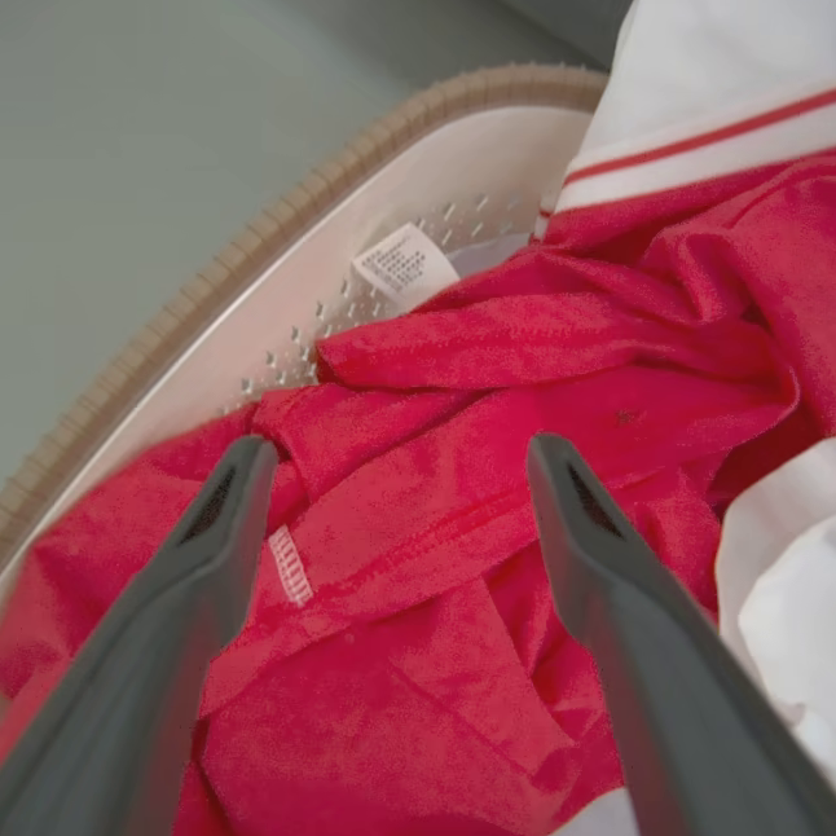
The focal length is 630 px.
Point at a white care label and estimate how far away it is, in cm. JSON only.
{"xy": [403, 263], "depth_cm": 24.4}
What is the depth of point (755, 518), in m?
0.181
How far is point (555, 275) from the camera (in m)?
0.211
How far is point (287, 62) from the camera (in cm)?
40.8
